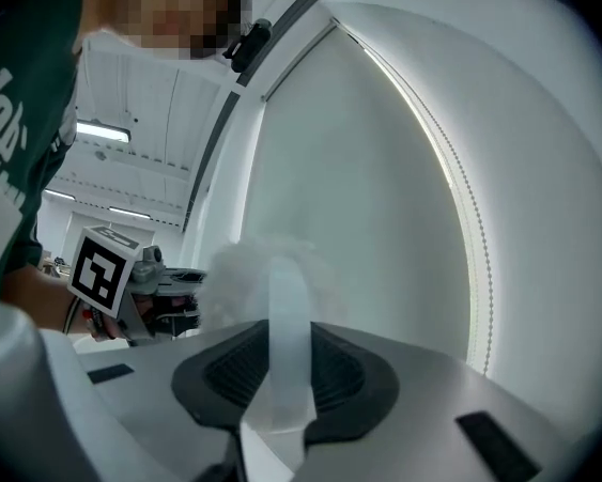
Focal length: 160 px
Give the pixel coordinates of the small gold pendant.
no small gold pendant in this image

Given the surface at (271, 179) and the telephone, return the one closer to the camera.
not found

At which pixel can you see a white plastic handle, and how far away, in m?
(288, 329), 0.095 metres

